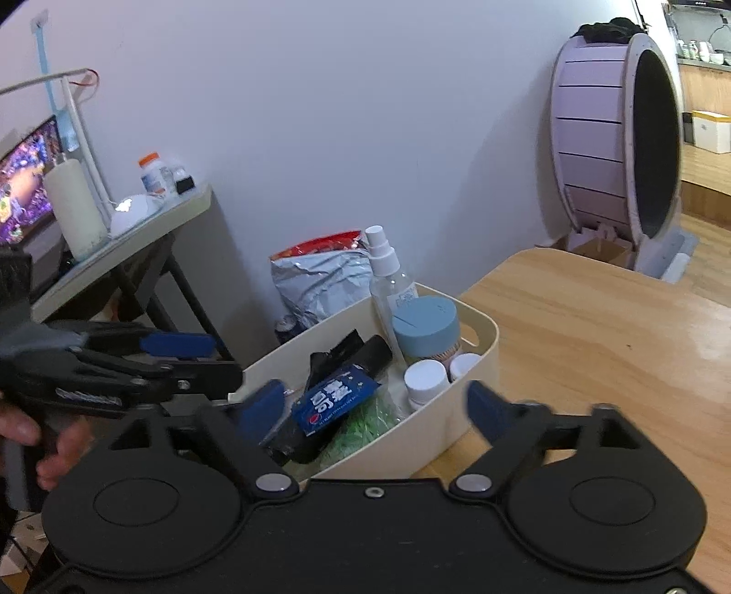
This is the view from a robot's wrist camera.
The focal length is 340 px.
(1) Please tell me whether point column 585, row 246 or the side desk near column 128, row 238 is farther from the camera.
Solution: Point column 585, row 246
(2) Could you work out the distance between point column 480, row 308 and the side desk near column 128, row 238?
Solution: 36.2 centimetres
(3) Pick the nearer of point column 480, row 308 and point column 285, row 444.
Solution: Point column 285, row 444
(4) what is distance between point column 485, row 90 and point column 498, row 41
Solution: 20.2 centimetres
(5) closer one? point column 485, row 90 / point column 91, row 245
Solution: Point column 91, row 245
